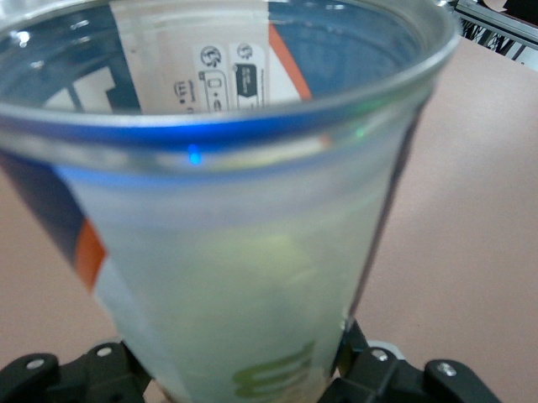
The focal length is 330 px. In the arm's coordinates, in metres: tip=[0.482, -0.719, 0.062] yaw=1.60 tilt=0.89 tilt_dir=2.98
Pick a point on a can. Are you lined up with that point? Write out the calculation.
Can: pixel (245, 253)
Spot straight below the gripper: (251, 328)
Error right in the image ≈ -0.016 m
Error up in the image ≈ -0.021 m (measured in the arm's xy plane; from this camera angle, the point appears above the landing spot)
Image right, in the arm's axes = (cos(yaw), sin(yaw)) = (cos(1.60), sin(1.60)) = (-0.029, 1.000)
Image up, in the arm's axes = (-sin(yaw), cos(yaw)) = (-1.000, -0.029)
Move = error right × image right + error up × image up = -0.016 × (-0.029, 1.000) + (-0.021) × (-1.000, -0.029) = (0.021, -0.015) m
Target = tip + move = (0.482, -0.719) + (0.021, -0.015) = (0.503, -0.734) m
Distance to move = √(0.021² + (-0.015)²) = 0.026 m
Lined up (within 0.02 m)? 0.026 ≥ 0.02, so no
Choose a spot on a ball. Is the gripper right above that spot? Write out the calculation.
Ball: pixel (269, 286)
Spot straight below the gripper: (251, 328)
Error right in the image ≈ -0.008 m (measured in the arm's xy plane; from this camera angle, the point appears right of the landing spot)
Error up in the image ≈ -0.025 m (measured in the arm's xy plane; from this camera angle, the point appears above the landing spot)
Image right, in the arm's axes = (cos(yaw), sin(yaw)) = (cos(1.60), sin(1.60)) = (-0.029, 1.000)
Image up, in the arm's axes = (-sin(yaw), cos(yaw)) = (-1.000, -0.029)
Move = error right × image right + error up × image up = -0.008 × (-0.029, 1.000) + (-0.025) × (-1.000, -0.029) = (0.025, -0.007) m
Target = tip + move = (0.482, -0.719) + (0.025, -0.007) = (0.507, -0.726) m
Distance to move = √(0.025² + (-0.007)²) = 0.026 m
Lined up (within 0.02 m)? 0.026 ≥ 0.02, so no
